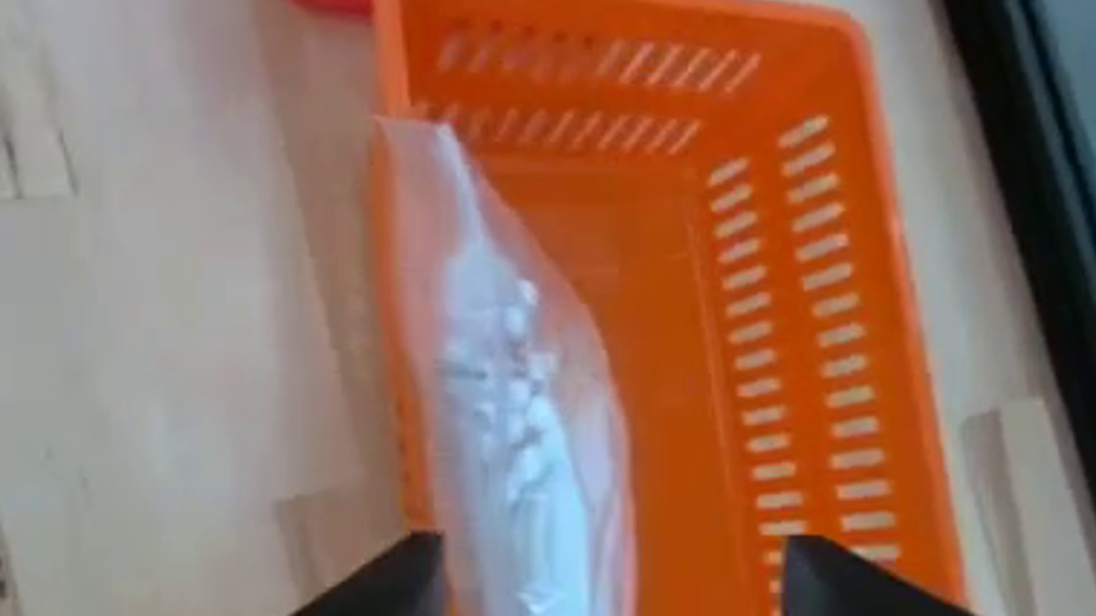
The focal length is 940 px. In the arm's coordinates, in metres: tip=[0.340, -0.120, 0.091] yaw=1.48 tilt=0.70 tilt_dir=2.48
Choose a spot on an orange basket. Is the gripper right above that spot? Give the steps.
Orange basket: pixel (761, 322)
Going straight down, the gripper lands at: (479, 584)
Error right in the image ~ 0.092 m
Error up in the image ~ 0.068 m
Image right, in the arm's axes = (cos(yaw), sin(yaw)) = (cos(1.48), sin(1.48)) = (0.091, 0.996)
Image up, in the arm's axes = (-sin(yaw), cos(yaw)) = (-0.996, 0.091)
Move = error right * image right + error up * image up = 0.092 * (0.091, 0.996) + 0.068 * (-0.996, 0.091) = (-0.059, 0.098) m
Goal = tip + move = (0.340, -0.120) + (-0.059, 0.098) = (0.281, -0.022) m
Distance to move = sqrt((-0.059)**2 + 0.098**2) = 0.114 m
Lined up (within 0.02 m)? 0.114 >= 0.02, so no
